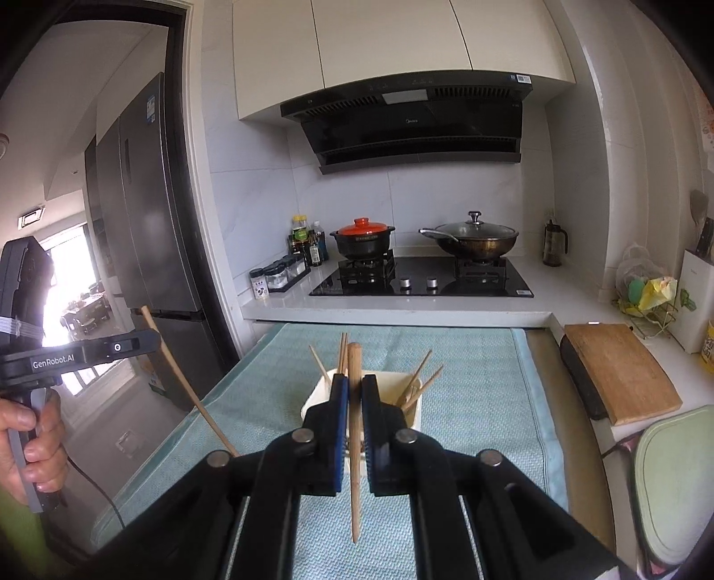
The point at (356, 265) appears at a camera distance of 104.7 centimetres.
As the crow flies, the tall fridge at (151, 223) to the black hob at (424, 281) is 112.4 centimetres.
The depth of the light-blue towel at (482, 402) is 48.6 centimetres.
